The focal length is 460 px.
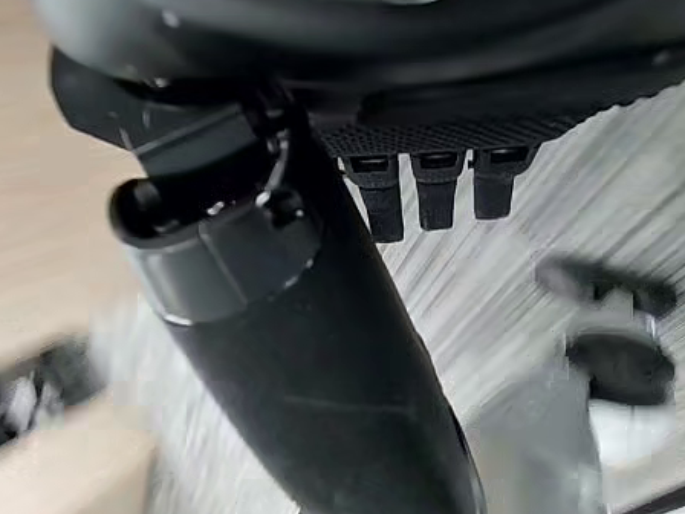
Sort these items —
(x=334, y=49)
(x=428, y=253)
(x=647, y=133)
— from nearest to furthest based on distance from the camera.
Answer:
(x=334, y=49) → (x=647, y=133) → (x=428, y=253)

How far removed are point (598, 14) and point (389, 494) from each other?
0.242 feet

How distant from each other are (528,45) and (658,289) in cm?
67.6

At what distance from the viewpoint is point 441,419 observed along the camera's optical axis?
0.270 ft

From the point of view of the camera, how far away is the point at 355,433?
70mm

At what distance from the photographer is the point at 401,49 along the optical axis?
5.0 centimetres

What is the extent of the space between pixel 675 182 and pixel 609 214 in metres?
0.084

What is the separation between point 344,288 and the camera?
2.55 inches

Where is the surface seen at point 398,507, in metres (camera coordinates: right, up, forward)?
(0.010, -0.044, 0.078)

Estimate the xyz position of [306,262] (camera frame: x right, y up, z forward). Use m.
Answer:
(-0.005, -0.001, 0.061)

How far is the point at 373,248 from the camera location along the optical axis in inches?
2.87

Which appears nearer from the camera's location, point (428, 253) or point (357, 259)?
point (357, 259)

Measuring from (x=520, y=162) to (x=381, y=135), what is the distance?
0.232ft

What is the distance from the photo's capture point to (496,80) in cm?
5.5

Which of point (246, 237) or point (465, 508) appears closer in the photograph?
point (246, 237)

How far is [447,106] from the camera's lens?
6.1cm

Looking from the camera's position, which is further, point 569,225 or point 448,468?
point 569,225

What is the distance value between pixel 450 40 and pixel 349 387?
1.84 inches

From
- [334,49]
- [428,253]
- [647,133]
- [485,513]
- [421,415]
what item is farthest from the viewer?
[428,253]

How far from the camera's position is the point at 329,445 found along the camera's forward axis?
0.229ft

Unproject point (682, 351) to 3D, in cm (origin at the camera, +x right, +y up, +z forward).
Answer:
(46.6, -12.9, 59.5)

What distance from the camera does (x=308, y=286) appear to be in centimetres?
6.1
